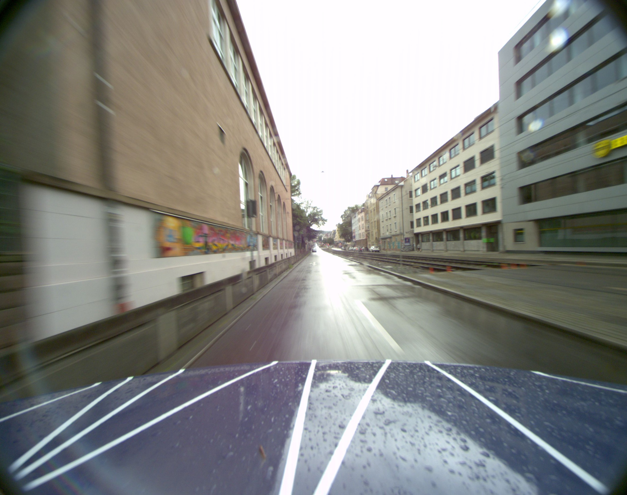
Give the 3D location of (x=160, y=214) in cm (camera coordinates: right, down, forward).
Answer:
(-408, -92, 583)

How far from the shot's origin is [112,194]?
4.66m

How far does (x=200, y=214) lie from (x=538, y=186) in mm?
27524

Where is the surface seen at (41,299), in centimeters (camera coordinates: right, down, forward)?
(-402, 72, 324)

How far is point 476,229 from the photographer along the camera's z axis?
32.0m

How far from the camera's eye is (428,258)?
1953cm

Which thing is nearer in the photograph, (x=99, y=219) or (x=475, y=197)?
(x=99, y=219)

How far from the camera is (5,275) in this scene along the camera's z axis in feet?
9.73

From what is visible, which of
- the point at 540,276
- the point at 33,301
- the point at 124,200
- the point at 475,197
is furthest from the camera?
the point at 475,197

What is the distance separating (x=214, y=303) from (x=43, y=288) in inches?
94.7

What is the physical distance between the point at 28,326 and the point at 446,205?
135ft

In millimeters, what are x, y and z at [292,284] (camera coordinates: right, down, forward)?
(-1013, 1582, 10145)

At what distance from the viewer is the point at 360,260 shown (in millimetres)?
20433

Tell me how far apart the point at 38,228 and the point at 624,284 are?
13117 millimetres

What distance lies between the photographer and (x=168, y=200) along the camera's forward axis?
643 centimetres

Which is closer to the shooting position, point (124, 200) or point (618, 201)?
point (124, 200)

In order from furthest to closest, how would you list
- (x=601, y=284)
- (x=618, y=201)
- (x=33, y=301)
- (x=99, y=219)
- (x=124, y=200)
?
(x=618, y=201), (x=601, y=284), (x=124, y=200), (x=99, y=219), (x=33, y=301)

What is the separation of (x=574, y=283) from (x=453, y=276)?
313 centimetres

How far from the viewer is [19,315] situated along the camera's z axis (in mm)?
3082

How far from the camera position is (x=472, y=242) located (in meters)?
29.3

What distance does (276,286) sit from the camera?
9547 millimetres

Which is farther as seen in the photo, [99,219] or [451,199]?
[451,199]

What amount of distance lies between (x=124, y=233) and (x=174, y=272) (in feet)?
5.90
